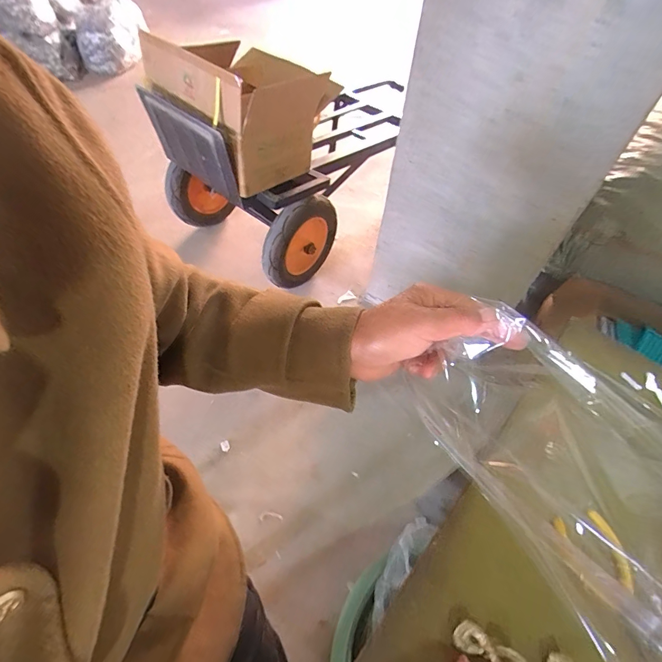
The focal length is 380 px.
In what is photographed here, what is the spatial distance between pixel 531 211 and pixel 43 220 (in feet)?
2.894

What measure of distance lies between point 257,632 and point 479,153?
2.972 ft

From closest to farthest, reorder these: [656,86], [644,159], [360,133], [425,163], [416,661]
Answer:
[416,661] → [656,86] → [425,163] → [644,159] → [360,133]

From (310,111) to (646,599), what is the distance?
118.5cm

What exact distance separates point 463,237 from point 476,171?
16.8 cm

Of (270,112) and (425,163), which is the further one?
(270,112)

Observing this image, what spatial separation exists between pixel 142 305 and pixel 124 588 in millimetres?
175

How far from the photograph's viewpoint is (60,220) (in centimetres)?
17.6

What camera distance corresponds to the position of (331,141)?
4.883 feet

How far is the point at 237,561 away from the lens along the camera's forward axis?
453 mm

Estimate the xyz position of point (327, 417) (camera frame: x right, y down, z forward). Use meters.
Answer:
(-0.012, 0.261, 1.139)

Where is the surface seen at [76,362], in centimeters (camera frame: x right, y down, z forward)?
(-11.9, 1.5, 17.7)

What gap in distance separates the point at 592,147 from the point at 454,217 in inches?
11.97

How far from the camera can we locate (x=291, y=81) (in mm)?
1120

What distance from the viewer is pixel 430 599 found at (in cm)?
31.4

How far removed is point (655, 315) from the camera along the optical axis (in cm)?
105.8

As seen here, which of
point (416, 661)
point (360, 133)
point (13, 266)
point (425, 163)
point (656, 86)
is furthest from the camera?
point (360, 133)

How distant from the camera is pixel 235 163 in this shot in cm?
95.6

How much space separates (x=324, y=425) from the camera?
1.132m

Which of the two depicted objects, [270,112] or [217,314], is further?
[270,112]

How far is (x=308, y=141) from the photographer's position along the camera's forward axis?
1125 millimetres

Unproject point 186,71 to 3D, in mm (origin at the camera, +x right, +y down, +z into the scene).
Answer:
(-340, -612, 891)
